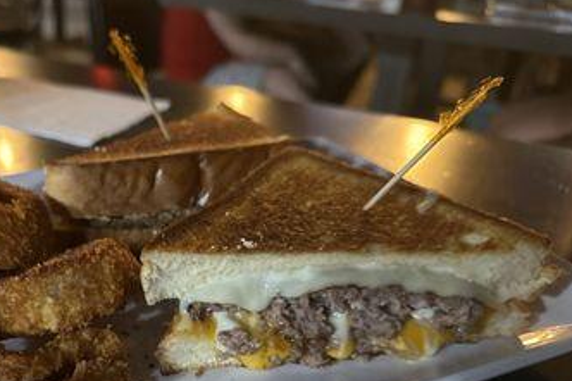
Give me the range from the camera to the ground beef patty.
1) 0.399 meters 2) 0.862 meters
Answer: 1
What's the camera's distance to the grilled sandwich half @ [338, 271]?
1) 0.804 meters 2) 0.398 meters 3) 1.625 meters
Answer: 2
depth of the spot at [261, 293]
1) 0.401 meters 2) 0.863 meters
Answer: 1
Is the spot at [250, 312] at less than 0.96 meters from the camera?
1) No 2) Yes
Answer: 2
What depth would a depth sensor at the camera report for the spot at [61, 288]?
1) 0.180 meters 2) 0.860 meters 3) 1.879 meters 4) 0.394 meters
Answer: 4
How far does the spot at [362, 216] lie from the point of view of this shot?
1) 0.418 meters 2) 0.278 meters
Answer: 1
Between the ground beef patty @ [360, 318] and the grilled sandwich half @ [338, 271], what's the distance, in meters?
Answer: 0.017 meters
